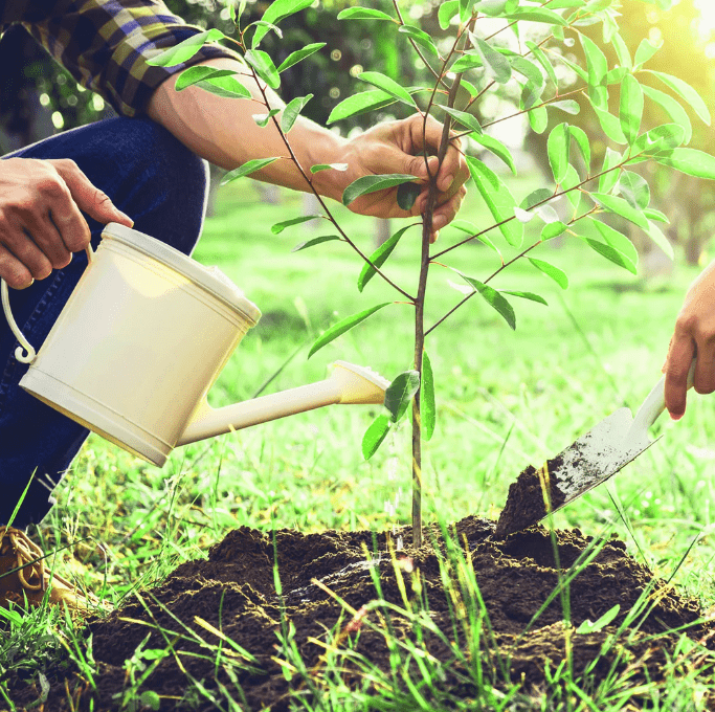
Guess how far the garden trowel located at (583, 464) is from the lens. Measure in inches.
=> 44.0 in.
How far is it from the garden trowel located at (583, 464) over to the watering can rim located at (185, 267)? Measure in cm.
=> 42.5 cm.
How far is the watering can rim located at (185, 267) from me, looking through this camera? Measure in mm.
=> 1001 mm.
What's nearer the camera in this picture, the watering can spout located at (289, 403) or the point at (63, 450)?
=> The watering can spout located at (289, 403).
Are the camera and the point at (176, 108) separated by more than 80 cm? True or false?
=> True.
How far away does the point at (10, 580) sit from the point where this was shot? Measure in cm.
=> 114.5 cm.
